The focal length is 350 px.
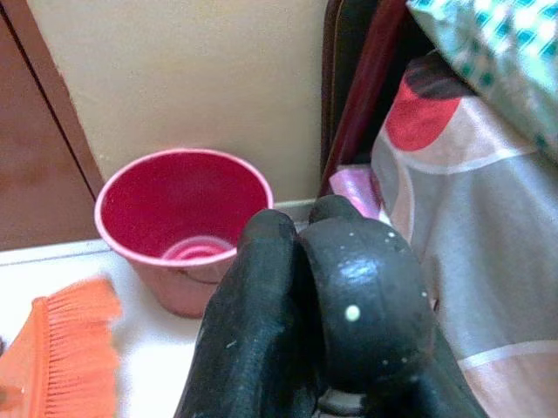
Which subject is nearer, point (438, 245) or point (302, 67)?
point (438, 245)

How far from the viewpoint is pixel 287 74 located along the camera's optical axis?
0.586 m

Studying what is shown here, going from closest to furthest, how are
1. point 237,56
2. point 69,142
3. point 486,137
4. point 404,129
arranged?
point 486,137, point 404,129, point 237,56, point 69,142

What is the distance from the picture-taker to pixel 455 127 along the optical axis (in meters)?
0.392

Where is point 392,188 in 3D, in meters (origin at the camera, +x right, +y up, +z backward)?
(0.162, 0.021, -0.511)

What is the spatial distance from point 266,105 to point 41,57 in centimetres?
34.2

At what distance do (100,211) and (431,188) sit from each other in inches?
19.83

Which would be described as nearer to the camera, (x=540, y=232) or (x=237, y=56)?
(x=540, y=232)

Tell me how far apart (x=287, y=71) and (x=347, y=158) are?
0.583 ft

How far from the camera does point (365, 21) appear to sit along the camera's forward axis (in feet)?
1.644

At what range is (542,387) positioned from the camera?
1.064 feet

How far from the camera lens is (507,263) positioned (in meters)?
0.344

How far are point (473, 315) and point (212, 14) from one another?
0.509 meters

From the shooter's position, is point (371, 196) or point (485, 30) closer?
point (485, 30)

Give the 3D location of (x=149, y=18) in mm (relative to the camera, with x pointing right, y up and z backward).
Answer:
(-183, 256, -487)

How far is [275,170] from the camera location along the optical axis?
747 mm

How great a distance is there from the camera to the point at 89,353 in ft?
1.857

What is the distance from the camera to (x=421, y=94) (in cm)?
43.3

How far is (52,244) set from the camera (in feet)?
2.636

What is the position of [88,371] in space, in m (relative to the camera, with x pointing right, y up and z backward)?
(-0.305, -0.267, -0.553)

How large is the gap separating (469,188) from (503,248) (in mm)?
69

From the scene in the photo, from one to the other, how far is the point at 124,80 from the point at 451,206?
50.1 centimetres

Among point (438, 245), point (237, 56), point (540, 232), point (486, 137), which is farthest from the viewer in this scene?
point (237, 56)
